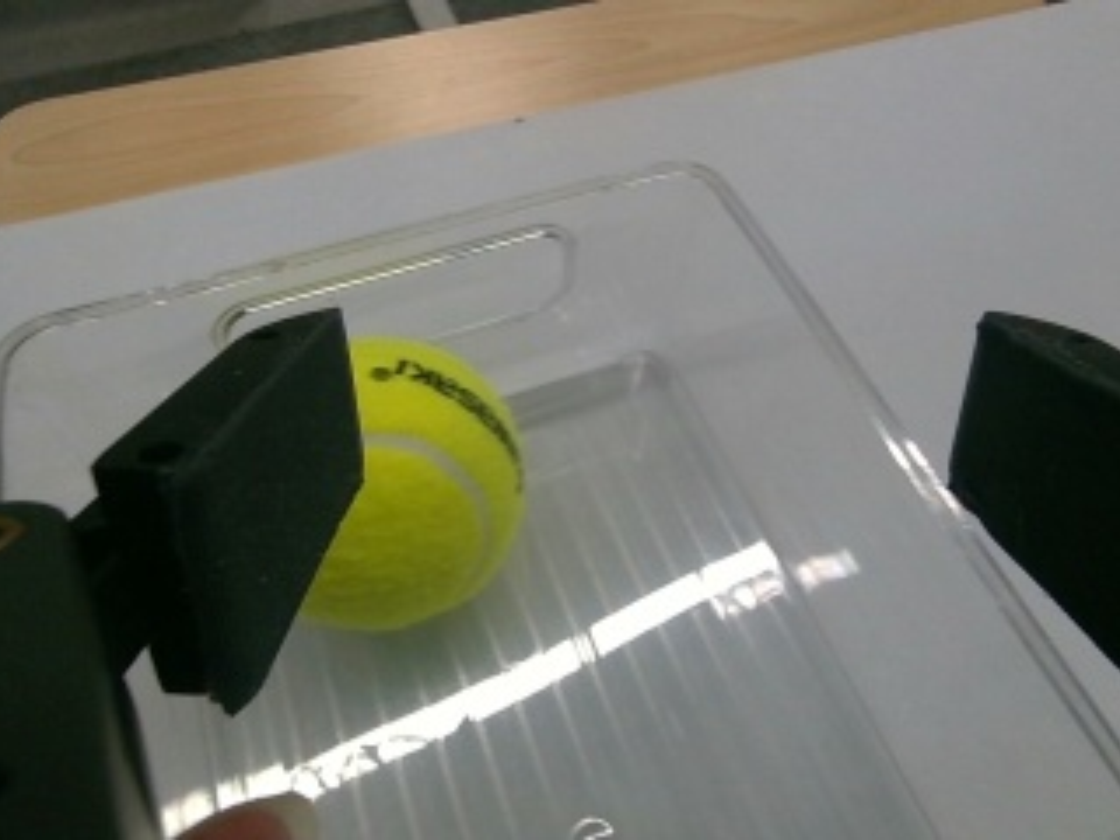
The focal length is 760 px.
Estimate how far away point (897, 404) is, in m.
0.248
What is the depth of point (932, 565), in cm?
20.7
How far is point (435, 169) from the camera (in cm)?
28.9
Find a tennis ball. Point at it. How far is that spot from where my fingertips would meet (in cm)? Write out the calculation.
Where the fingertips would meet: pixel (642, 387), depth ≈ 10.8 cm
Tennis ball: pixel (411, 481), depth ≈ 14.9 cm
Forward = object depth - fingertip depth = 14.9 - 10.8 = 4.1 cm
Right of the fingertips ≈ -4.4 cm
Down from the fingertips ≈ 1.7 cm
Straight-line distance = √(forward² + right² + down²) = √(4.1² + (-4.4)² + 1.7²) = 6.2 cm
